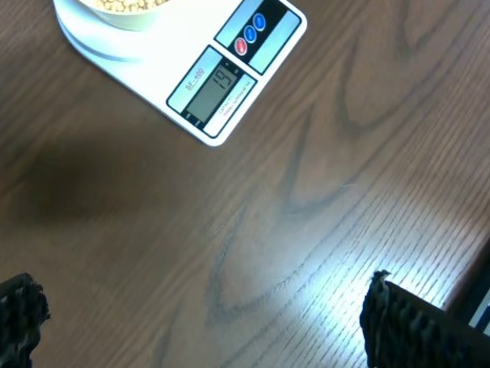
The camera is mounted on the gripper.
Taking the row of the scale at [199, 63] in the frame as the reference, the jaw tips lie below it.
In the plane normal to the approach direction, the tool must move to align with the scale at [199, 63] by 0.6 cm to the left and 3.0 cm up.
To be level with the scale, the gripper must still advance 24.8 cm.
